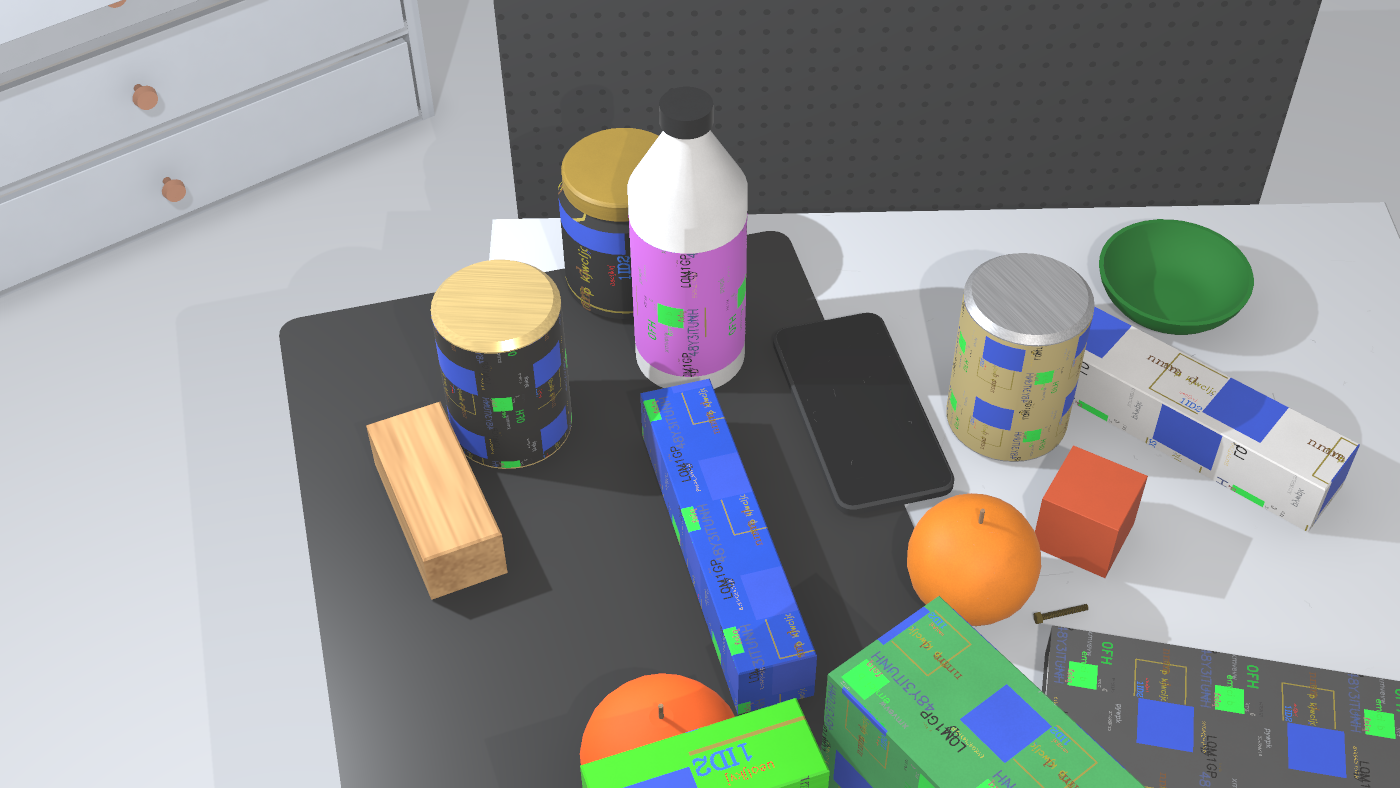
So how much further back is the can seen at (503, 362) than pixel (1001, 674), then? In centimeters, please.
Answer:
28.1 cm.
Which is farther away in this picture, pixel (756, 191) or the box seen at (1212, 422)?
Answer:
Pixel (756, 191).
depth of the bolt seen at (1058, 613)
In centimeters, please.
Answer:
97.3 cm.
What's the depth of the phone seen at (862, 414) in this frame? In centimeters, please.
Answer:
106.5 cm.
